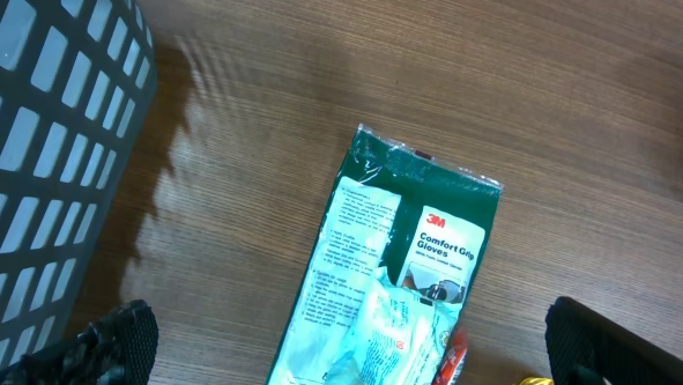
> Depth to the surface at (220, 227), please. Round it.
30 cm
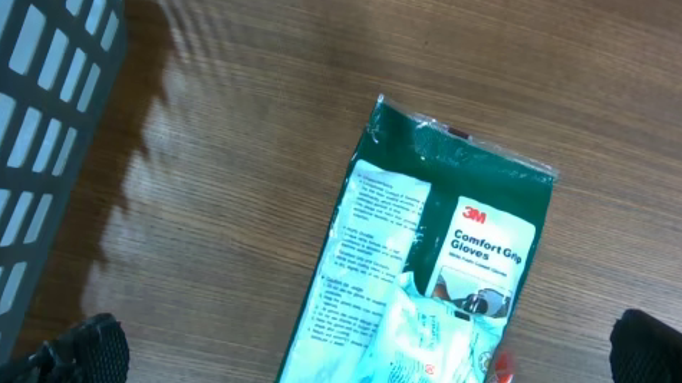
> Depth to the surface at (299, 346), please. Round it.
28 cm
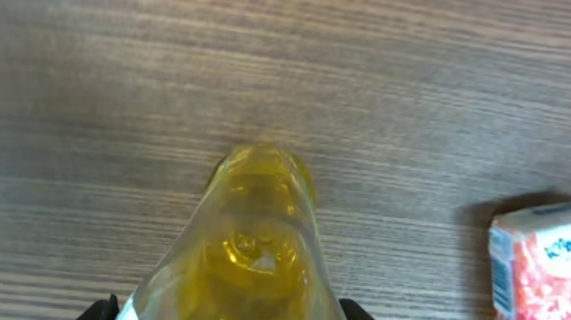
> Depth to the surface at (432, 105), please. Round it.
22 cm
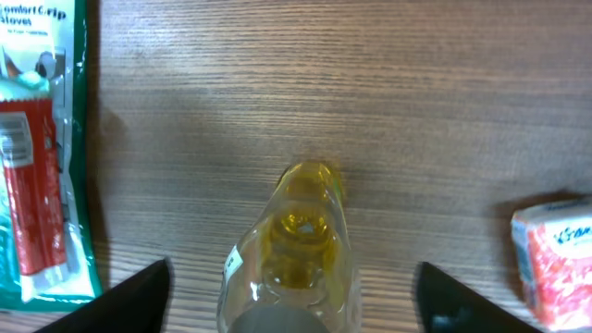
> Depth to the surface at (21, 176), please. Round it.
19 cm
